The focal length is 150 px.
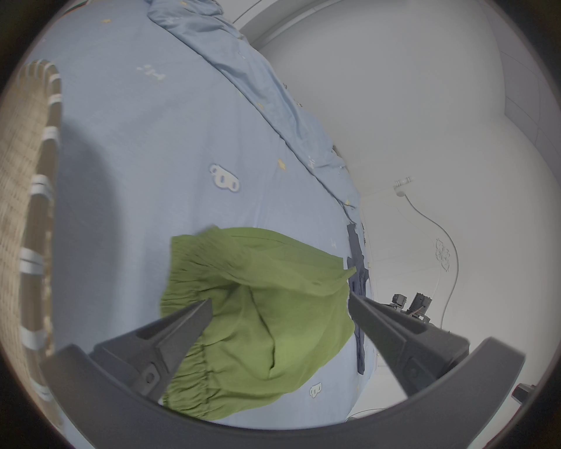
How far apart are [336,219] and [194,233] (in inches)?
21.98

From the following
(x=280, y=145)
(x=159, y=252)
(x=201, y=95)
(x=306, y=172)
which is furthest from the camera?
(x=306, y=172)

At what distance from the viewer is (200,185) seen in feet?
0.555

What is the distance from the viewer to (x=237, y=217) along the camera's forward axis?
20.4 cm

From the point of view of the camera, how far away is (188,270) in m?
0.126

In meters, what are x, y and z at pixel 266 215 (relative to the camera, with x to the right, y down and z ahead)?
(-0.022, -0.015, 0.256)

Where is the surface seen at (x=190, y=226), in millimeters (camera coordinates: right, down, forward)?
(-95, 3, 147)

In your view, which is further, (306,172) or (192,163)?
(306,172)

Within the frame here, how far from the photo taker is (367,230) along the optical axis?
114.3 centimetres

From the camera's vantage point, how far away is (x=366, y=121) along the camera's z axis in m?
1.187

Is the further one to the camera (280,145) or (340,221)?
(340,221)

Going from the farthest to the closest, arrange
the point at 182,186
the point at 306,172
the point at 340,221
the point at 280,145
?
the point at 340,221, the point at 306,172, the point at 280,145, the point at 182,186

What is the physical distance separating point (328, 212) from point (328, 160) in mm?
217

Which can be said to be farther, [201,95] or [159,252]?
[201,95]

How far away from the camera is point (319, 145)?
543 millimetres

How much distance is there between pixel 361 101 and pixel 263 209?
1.538m

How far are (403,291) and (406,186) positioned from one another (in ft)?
2.886

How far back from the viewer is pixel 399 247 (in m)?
0.921

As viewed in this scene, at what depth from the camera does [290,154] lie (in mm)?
417

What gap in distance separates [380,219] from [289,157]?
1.075 m

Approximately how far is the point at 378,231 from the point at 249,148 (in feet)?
3.890

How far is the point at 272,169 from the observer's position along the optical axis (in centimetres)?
31.1

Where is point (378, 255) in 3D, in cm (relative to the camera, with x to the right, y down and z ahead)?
(73.4, 23.1, 99.6)
